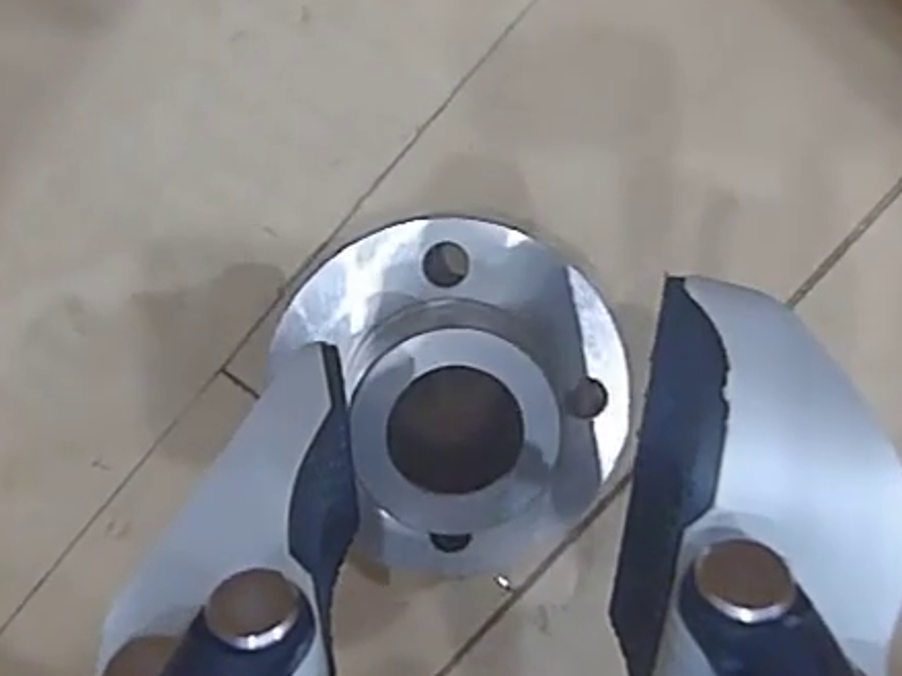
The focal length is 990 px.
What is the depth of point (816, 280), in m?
0.157
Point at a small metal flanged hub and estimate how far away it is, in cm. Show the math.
Location: (490, 381)
Opposite edges: (393, 226), (537, 553)
Size in pixels = sqrt((537 - 393)^2 + (553 - 226)^2) = 357 px
Physical size: about 5.4 cm
Distance = focal length * physical size / size in pixels = 990 * 5.4 / 357 = 15.0 cm
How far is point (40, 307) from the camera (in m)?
0.145
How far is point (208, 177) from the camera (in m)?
0.144
